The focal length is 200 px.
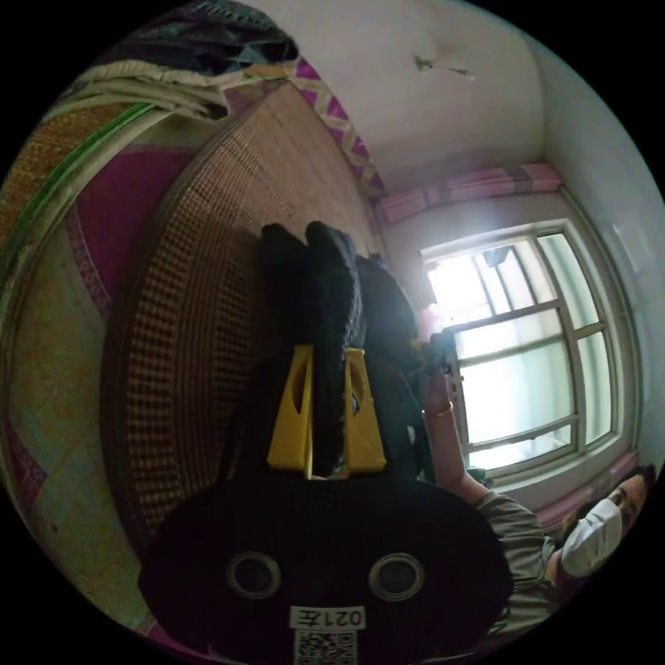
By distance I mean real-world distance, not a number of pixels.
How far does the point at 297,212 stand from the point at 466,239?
2053 mm

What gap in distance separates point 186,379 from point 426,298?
2.009m

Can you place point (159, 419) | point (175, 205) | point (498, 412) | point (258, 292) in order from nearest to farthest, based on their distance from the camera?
point (159, 419), point (175, 205), point (258, 292), point (498, 412)

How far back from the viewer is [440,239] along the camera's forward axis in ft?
5.901

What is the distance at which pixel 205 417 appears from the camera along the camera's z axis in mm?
136

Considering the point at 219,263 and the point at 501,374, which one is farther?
the point at 501,374

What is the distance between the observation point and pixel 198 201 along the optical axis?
162 mm

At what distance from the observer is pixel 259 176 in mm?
269

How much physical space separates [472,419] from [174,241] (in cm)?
225.6

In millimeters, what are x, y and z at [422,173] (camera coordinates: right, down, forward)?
(989, -1784, 1751)

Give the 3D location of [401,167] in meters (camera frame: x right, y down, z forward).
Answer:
(0.736, -1.791, 1.725)

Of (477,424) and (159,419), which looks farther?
(477,424)

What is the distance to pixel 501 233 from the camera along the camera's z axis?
152.1 cm

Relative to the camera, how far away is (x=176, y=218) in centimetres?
13.8

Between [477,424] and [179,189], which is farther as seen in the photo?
[477,424]

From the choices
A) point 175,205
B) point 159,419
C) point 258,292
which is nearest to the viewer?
point 159,419

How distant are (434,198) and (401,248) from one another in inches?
26.75

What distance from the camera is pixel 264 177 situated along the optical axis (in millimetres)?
282

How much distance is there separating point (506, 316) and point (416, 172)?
180.1cm

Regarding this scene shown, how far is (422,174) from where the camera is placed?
5.806ft

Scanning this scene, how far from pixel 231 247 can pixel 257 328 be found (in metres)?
0.096

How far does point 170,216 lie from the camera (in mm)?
133

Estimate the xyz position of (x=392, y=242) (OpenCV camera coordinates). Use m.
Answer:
(0.623, -0.950, 1.987)
